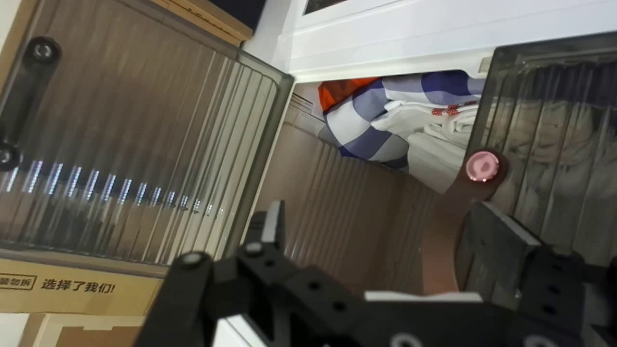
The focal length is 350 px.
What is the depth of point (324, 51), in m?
0.291
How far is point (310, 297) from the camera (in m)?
0.088
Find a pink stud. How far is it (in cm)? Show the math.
Position in the image: (483, 162)
Opposite edges: (482, 151), (482, 181)
Apparent size = 181 - 151 = 30 px
Actual size: about 1.5 cm
Depth = focal length * actual size / apparent size = 350 * 1.5 / 30 = 17.5 cm
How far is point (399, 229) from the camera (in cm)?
49.5
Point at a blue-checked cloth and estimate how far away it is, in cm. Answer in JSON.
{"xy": [444, 88], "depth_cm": 26.8}
